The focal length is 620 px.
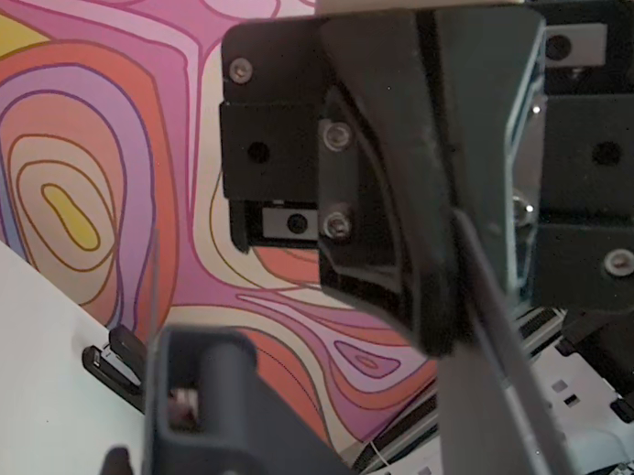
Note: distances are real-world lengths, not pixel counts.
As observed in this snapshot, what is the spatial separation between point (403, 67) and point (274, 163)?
49 mm

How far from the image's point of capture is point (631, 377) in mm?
464

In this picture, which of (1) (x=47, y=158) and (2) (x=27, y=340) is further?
(1) (x=47, y=158)

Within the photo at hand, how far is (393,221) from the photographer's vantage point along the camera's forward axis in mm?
118

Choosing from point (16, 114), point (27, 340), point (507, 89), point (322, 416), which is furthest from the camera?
point (322, 416)

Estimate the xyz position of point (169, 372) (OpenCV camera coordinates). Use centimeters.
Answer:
(-2.0, 1.7, 8.2)

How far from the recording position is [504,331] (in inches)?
3.84

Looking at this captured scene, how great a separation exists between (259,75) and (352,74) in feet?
0.116

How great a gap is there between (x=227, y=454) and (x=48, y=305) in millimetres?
586

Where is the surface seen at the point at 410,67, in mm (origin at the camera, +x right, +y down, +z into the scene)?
(18, -34, 136)

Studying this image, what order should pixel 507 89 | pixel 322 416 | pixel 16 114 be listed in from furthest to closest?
1. pixel 322 416
2. pixel 16 114
3. pixel 507 89

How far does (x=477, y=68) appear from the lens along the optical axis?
0.134 metres

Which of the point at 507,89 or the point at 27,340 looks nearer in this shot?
the point at 507,89

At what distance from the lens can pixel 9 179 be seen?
62.7 cm

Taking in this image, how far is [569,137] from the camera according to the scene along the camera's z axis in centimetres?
17.6

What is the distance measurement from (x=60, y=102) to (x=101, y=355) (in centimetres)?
25.0

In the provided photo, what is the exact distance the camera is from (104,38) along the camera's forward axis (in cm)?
58.4

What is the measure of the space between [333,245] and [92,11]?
1.721 feet

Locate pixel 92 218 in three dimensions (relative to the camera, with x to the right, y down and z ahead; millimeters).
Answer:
(-255, -18, 671)

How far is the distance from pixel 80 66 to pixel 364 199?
1.769ft

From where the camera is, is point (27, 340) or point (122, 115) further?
point (122, 115)

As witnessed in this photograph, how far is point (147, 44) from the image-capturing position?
0.598 m

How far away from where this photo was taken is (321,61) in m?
0.158
